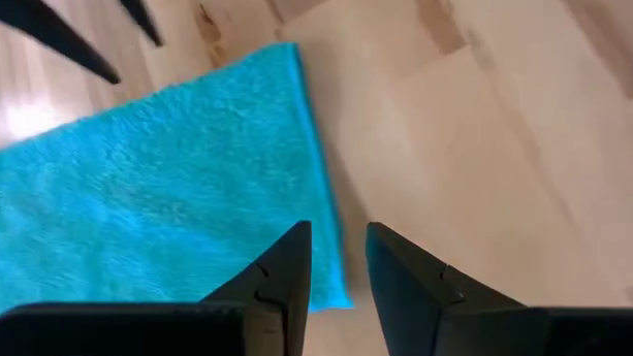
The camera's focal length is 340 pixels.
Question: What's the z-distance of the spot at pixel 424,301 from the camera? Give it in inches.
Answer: about 2.6in

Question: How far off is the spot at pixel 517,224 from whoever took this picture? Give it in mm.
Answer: about 150mm

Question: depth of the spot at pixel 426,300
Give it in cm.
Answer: about 6.4cm

